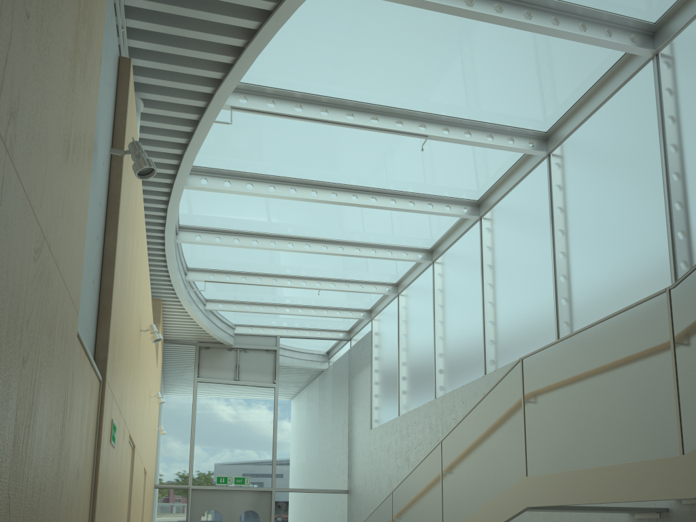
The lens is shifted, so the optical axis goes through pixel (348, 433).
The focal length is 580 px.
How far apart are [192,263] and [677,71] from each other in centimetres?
796

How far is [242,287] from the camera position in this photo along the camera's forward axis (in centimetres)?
1200

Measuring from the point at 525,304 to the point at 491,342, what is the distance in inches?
36.4

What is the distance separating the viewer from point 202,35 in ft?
15.9

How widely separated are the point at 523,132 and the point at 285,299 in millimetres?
6712

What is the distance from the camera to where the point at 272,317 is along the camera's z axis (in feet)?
46.0

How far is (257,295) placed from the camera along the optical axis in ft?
41.0

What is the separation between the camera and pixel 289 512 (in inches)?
561

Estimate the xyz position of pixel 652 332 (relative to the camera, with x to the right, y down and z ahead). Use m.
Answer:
(1.87, -0.62, 3.54)

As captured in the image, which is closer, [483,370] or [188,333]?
[483,370]

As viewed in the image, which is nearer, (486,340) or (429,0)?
(429,0)

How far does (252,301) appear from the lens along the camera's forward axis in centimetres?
1287

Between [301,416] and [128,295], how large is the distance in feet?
34.3

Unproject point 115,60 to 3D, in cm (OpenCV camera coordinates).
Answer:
(-138, -221, 342)

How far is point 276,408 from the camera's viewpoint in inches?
572

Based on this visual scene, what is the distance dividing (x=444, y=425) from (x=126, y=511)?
553 centimetres

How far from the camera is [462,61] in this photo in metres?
5.97

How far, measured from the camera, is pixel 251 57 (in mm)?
5071

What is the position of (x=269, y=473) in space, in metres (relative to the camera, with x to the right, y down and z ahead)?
(-1.94, 0.98, 14.25)

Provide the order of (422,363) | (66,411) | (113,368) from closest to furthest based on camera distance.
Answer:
(66,411)
(113,368)
(422,363)

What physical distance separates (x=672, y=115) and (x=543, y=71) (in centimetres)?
149

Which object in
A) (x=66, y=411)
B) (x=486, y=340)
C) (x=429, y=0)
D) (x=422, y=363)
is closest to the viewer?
(x=66, y=411)
